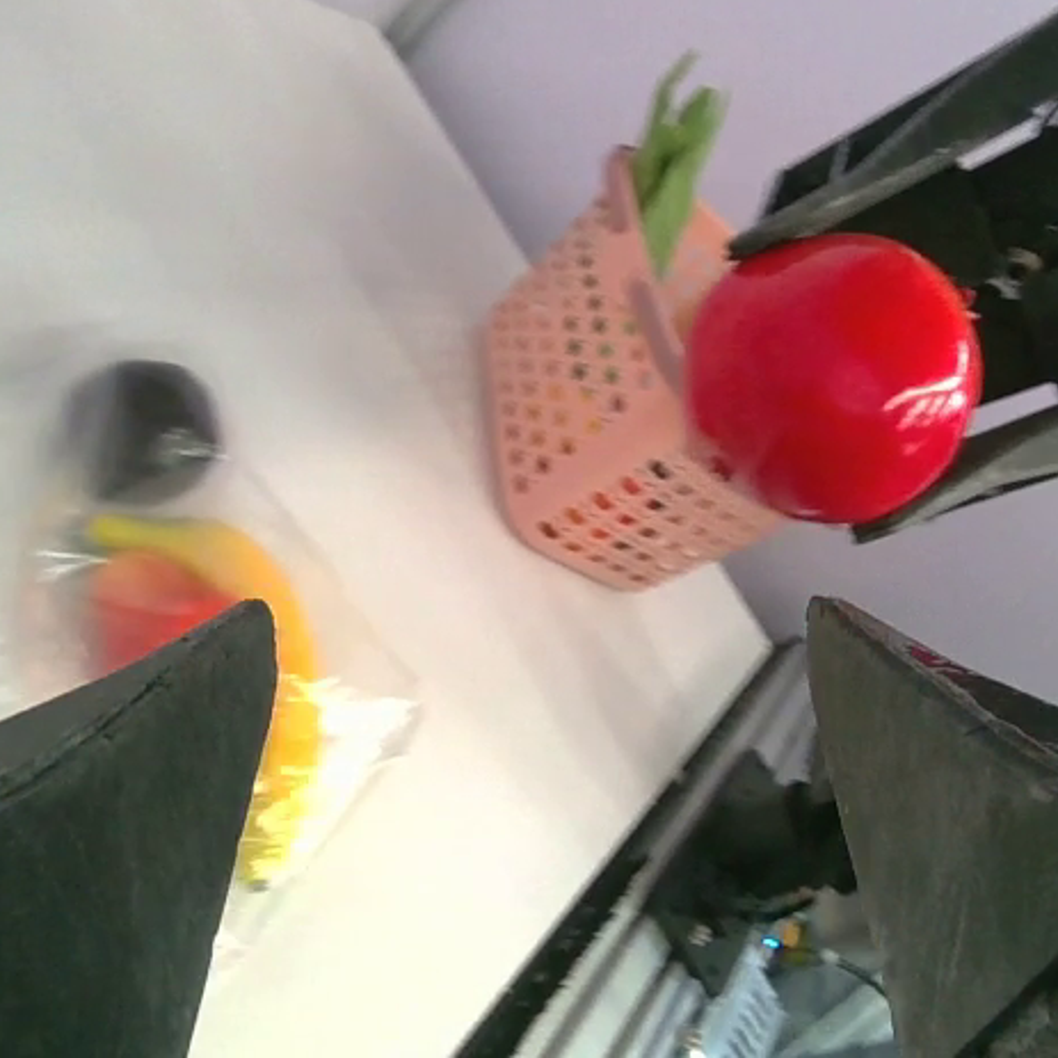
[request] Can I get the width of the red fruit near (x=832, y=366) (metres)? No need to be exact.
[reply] 0.07 metres
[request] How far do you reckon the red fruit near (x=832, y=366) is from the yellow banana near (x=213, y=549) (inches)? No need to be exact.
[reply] 11 inches
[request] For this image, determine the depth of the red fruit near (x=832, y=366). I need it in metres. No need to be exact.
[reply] 0.21 metres
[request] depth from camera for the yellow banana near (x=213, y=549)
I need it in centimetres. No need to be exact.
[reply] 38 centimetres
